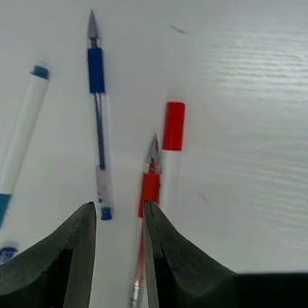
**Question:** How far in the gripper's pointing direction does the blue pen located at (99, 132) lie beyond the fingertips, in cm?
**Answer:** 8.9

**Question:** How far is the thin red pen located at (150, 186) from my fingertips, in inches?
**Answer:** 3.4

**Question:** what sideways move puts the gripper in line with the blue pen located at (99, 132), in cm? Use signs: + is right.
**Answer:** -1.5

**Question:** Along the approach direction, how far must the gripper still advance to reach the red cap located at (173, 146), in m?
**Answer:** 0.074

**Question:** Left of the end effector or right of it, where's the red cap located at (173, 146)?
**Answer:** right

